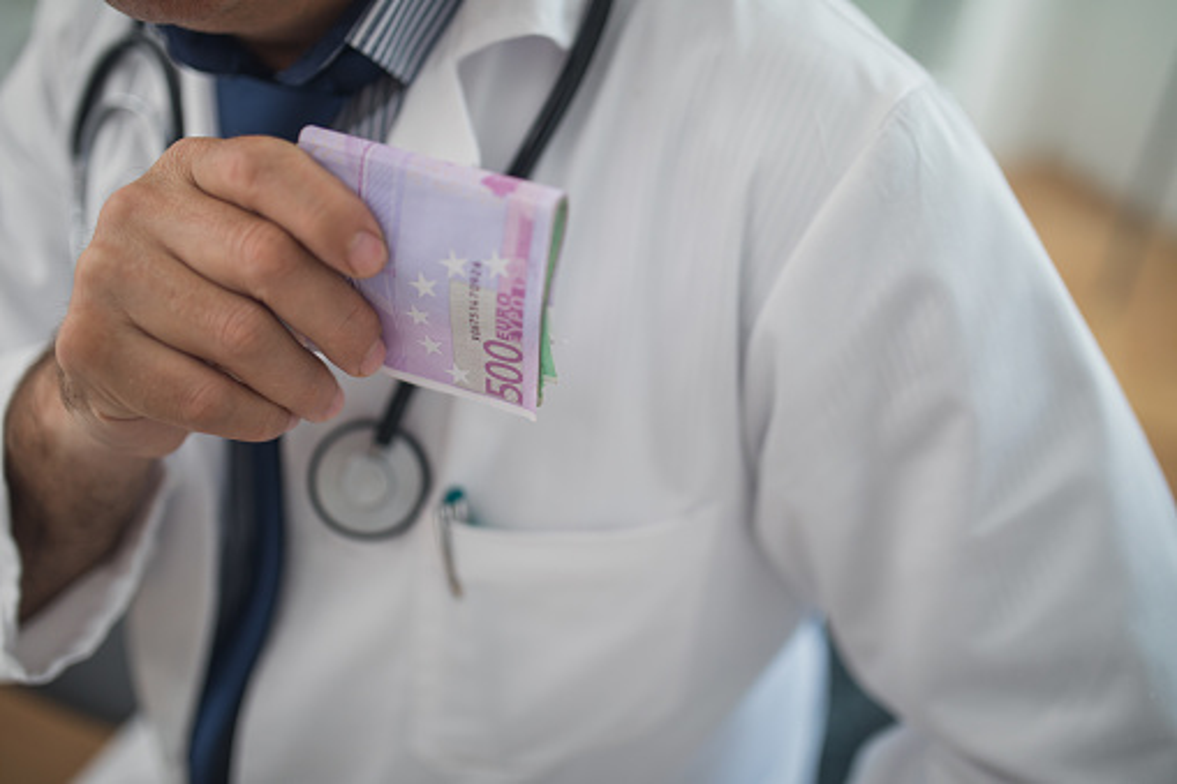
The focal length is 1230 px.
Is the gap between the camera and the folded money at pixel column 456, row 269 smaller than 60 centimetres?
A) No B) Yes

B

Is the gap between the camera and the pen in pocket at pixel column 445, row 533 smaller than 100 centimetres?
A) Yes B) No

A

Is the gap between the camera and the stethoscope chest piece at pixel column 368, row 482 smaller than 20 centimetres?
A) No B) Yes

A

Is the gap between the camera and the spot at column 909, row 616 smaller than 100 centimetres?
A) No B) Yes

B

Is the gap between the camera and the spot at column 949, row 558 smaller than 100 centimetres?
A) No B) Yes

B

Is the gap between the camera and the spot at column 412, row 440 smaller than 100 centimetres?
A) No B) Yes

B

